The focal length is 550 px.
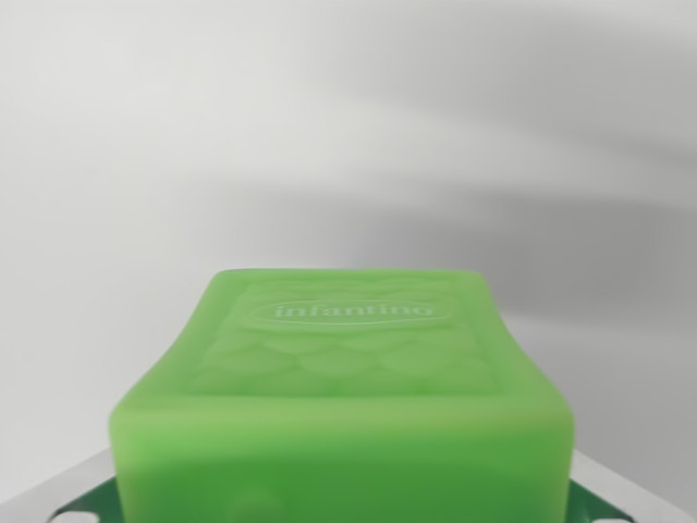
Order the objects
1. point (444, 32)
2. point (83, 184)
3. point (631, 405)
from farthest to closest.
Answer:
1. point (631, 405)
2. point (83, 184)
3. point (444, 32)

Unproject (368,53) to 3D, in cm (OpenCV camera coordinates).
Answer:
(0.5, -8.9, 23.6)

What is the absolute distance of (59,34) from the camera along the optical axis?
0.23 m

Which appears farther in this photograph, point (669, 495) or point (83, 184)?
point (669, 495)

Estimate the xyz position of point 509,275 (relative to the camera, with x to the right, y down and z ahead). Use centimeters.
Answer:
(7.3, 0.6, 26.4)

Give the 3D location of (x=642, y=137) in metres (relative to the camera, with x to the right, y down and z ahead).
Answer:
(0.125, -0.055, 0.245)

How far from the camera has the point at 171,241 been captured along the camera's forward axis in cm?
26.1

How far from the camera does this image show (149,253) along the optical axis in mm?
263

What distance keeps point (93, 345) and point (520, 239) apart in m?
0.21

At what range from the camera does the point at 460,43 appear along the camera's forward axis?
0.23 metres

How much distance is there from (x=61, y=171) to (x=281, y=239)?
103 millimetres

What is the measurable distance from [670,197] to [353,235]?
14.5 cm

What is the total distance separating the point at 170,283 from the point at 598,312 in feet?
0.68

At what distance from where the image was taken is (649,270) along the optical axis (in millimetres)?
262

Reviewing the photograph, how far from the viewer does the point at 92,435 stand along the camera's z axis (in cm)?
29.2

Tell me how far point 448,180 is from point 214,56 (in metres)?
0.12

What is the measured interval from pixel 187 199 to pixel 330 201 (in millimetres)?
66

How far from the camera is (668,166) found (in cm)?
24.8

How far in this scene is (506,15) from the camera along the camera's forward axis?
0.759 ft

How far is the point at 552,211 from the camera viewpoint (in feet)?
0.84

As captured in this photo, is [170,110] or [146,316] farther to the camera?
[146,316]

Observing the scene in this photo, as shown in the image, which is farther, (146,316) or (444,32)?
(146,316)

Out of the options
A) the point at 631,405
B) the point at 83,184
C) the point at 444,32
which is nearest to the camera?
the point at 444,32
